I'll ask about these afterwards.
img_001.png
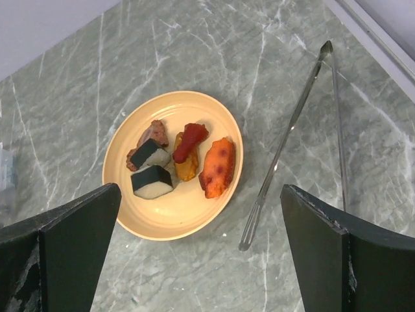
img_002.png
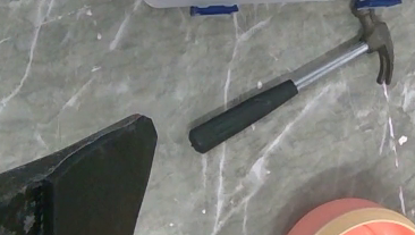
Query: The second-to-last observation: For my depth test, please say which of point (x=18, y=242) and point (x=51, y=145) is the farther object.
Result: point (x=51, y=145)
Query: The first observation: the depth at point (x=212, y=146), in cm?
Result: approximately 35.5cm
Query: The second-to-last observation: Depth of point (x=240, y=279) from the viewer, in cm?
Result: approximately 31.1cm
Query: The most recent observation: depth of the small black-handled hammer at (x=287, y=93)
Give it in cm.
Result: approximately 34.3cm
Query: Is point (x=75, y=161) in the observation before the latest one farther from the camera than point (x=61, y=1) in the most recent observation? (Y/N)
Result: Y
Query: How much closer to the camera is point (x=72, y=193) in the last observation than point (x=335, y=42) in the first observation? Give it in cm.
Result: 25.5cm
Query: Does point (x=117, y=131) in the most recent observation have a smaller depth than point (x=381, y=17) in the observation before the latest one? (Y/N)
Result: Y
